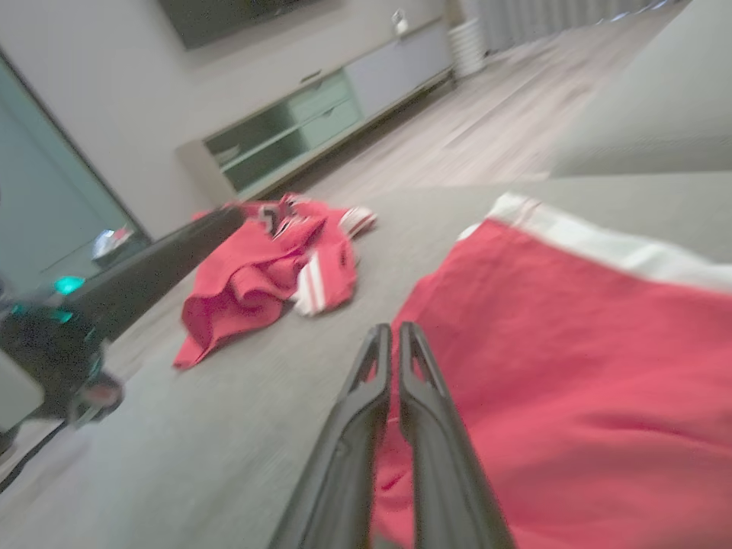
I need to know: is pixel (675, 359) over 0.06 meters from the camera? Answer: yes
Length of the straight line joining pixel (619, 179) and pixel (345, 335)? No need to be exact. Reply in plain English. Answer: Close to 0.27 meters.
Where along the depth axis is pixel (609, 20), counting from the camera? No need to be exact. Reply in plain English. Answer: I'd estimate 2.80 meters.
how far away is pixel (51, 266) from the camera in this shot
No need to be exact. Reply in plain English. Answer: The camera is 2.02 meters from pixel (51, 266).
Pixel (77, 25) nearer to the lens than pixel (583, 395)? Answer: no
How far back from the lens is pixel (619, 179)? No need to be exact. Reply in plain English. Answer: Around 0.31 meters.
